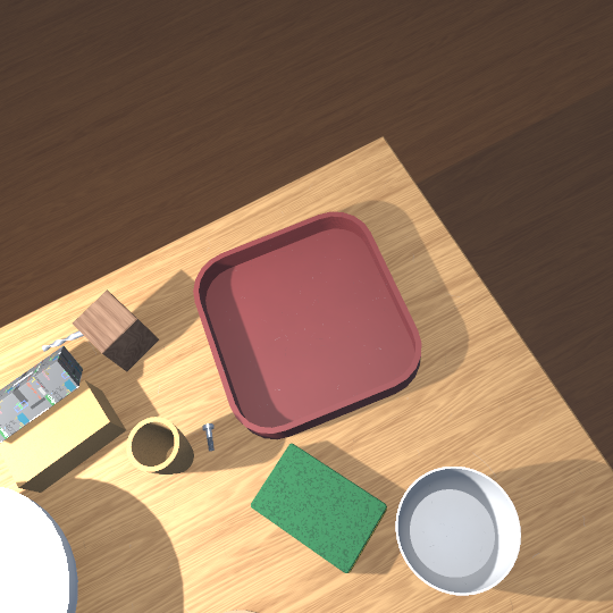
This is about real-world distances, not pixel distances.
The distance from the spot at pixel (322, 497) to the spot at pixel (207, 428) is 0.136 m.
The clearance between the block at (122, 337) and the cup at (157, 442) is 0.085 m.
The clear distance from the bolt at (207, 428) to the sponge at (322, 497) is 0.064 m.
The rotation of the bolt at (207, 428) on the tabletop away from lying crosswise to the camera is 79 degrees.
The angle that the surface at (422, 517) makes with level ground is 0 degrees.
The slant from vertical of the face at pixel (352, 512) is 90 degrees.
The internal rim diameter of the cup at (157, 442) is 0.040 m.
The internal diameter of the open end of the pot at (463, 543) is 0.096 m.
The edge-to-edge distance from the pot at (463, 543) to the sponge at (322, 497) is 0.015 m.
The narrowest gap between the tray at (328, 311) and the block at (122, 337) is 0.053 m.
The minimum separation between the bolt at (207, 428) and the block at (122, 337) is 0.105 m.
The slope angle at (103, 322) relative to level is 0 degrees.
